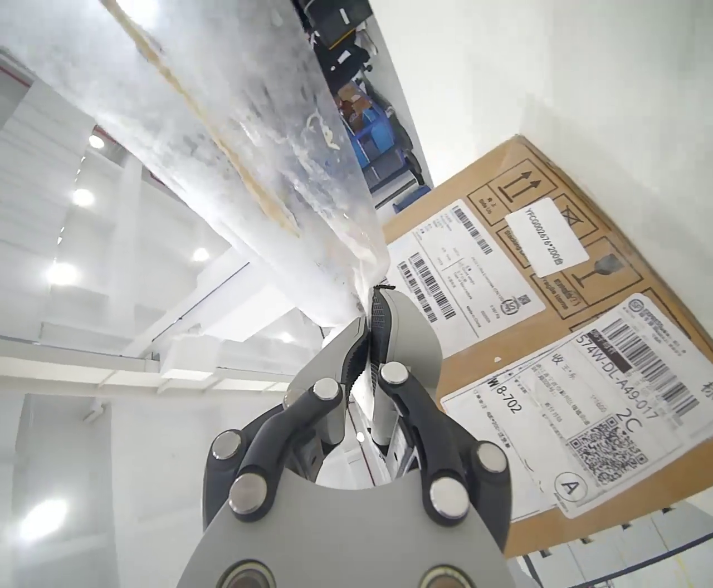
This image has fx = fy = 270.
### Find the depth of the spot at pixel (116, 571). Answer in cm. Leave out the unit.
217.8

### Let me know the depth of the spot at pixel (316, 495). Answer in cm. Leave out the unit.
6.0

### depth of the spot at pixel (70, 468)
Answer in cm. Leave out the unit.
240.3

### Which of the spot at pixel (136, 440) and the spot at pixel (604, 418) is at the greater distance from the camera?
spot at pixel (136, 440)

### The spot at pixel (136, 440) from the spot at pixel (116, 571), distance (cm)? Leave out the unit.
116.0

